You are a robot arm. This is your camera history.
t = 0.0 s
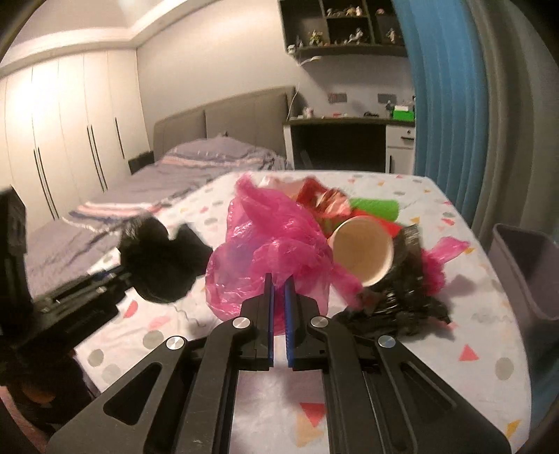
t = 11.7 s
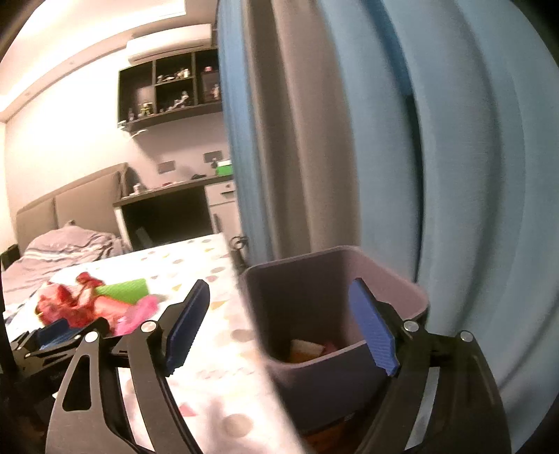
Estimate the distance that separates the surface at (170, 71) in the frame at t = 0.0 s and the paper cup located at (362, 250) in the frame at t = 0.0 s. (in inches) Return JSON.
{"answer_in": 110.9}
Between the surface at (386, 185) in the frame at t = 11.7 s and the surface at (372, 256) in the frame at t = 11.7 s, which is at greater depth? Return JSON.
{"answer": "surface at (372, 256) in the frame at t = 11.7 s"}
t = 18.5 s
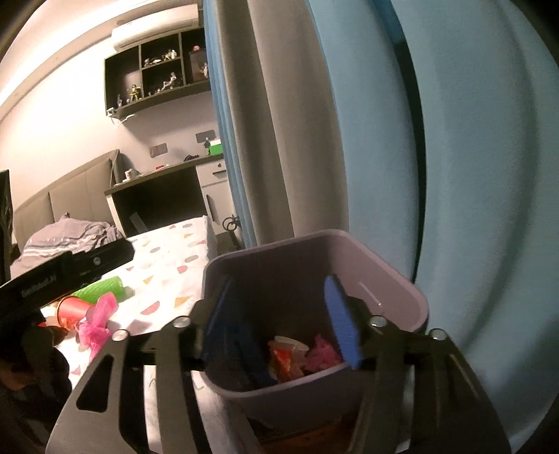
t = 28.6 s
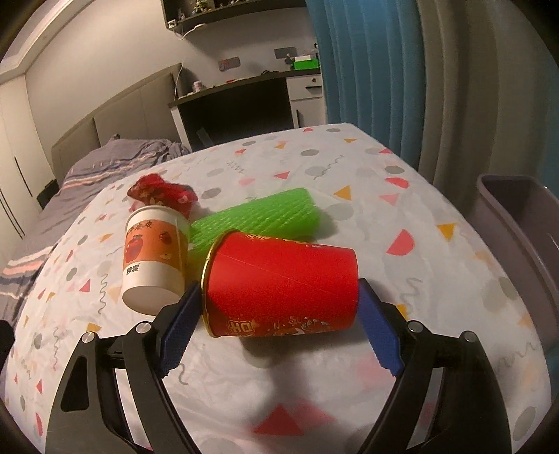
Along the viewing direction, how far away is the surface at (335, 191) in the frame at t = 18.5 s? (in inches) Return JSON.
{"answer_in": 13.0}
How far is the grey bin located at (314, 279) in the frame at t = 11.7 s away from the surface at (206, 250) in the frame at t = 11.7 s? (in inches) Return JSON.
{"answer_in": 12.8}
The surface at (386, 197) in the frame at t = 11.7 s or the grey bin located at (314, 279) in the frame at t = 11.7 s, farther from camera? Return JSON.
{"answer": "grey bin located at (314, 279) in the frame at t = 11.7 s"}
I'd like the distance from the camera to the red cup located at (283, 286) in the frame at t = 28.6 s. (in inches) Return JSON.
{"answer_in": 4.2}
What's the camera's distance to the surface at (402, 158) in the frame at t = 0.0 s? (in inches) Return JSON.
{"answer_in": 46.2}
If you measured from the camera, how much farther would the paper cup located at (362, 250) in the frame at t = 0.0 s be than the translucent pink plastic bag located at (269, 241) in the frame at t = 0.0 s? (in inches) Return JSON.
{"answer_in": 2.7}
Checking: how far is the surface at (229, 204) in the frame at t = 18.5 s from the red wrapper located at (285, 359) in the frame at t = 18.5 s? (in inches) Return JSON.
{"answer_in": 49.4}
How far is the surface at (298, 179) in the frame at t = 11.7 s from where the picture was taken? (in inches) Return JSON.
{"answer_in": 18.1}
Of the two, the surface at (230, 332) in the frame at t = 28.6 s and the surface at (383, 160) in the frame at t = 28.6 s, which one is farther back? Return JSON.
{"answer": "surface at (383, 160) in the frame at t = 28.6 s"}
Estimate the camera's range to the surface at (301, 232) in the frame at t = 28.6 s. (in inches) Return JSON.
{"answer_in": 7.5}
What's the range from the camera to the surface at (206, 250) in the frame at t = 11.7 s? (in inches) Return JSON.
{"answer_in": 22.6}
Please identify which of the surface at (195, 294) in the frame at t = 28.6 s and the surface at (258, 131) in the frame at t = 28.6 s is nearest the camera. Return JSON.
{"answer": "surface at (195, 294) in the frame at t = 28.6 s"}
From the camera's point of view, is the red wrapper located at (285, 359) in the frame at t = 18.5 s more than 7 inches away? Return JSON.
{"answer": true}
